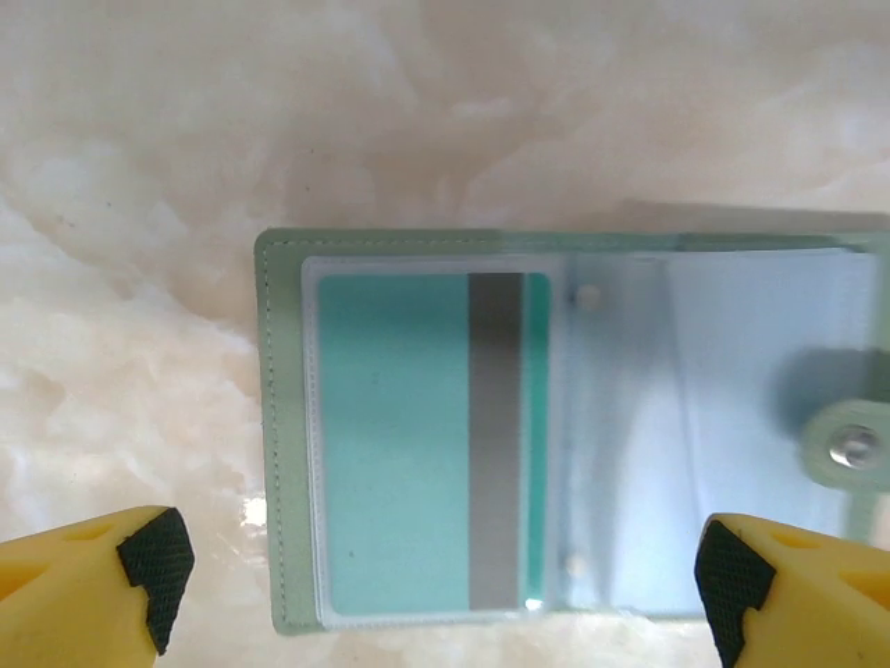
(1) If only the right half of the picture were blacked out, would the card holder near (282,418) be mostly blacked out too?
Solution: no
(2) When the card holder near (282,418) is dragged toward the photo's centre, which side of it leads, right or left?
Solution: right
